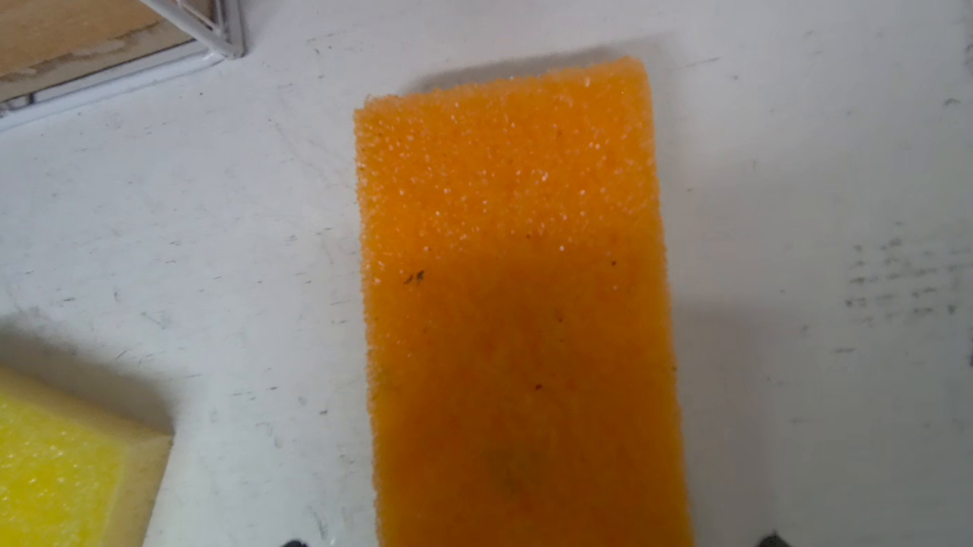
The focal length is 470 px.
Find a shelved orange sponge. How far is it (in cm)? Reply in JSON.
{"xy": [523, 400], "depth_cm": 10.0}
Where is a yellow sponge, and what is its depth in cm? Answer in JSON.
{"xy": [13, 481], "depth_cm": 11.4}
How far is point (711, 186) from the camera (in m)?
0.117
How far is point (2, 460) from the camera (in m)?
0.115
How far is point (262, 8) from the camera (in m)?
0.137
